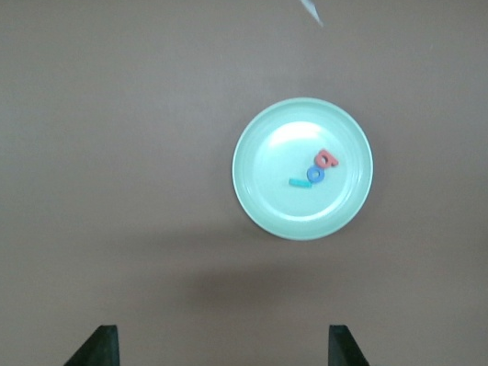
The straight-line distance between the gripper tips and the green plate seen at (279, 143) is 0.381 meters.
